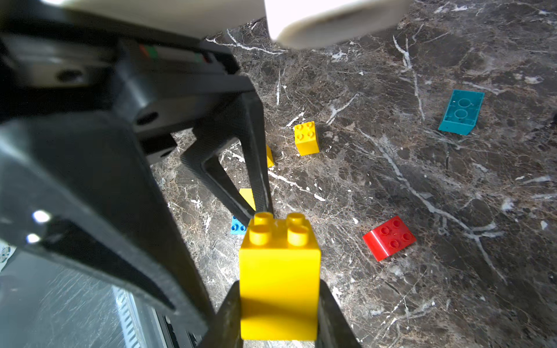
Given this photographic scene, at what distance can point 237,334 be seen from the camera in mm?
81

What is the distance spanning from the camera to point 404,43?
333 mm

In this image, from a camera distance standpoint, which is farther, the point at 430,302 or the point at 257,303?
the point at 430,302

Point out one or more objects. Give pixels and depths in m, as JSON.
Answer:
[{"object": "tabletop", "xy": [452, 210], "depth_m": 0.235}, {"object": "yellow brick", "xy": [278, 271], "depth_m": 0.076}, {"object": "red brick", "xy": [389, 238], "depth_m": 0.232}]

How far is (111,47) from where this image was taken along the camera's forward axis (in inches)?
2.38

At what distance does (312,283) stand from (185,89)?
84mm

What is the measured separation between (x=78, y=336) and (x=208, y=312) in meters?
0.512

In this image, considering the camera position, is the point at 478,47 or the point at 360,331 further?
the point at 478,47

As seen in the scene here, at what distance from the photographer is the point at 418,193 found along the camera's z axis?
25.4cm

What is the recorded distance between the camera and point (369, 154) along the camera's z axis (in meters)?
0.293

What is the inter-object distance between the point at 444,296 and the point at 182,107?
299mm

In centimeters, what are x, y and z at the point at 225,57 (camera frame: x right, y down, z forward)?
(-2.7, -6.1, 10.6)

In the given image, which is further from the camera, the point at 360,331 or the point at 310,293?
the point at 360,331

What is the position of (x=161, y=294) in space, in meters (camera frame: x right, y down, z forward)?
(-0.044, 0.042, 0.076)

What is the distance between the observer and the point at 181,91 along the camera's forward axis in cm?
7.1

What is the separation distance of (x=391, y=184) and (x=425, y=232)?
6.7 centimetres

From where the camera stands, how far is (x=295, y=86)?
15.22 inches

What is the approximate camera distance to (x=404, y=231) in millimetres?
229
